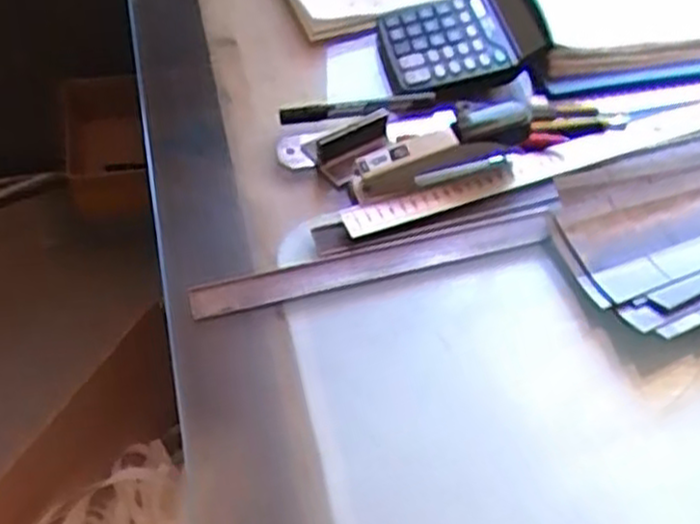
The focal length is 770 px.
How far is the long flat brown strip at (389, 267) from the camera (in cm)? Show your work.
Endpoints: (189, 306), (545, 226)
True span ~ 28.4 cm
Span in pixels = sqrt((545 - 189)**2 + (306 - 226)**2) = 365 px
Distance = focal length * true span / span in pixels = 770 * 28.4 / 365 = 59.9 cm
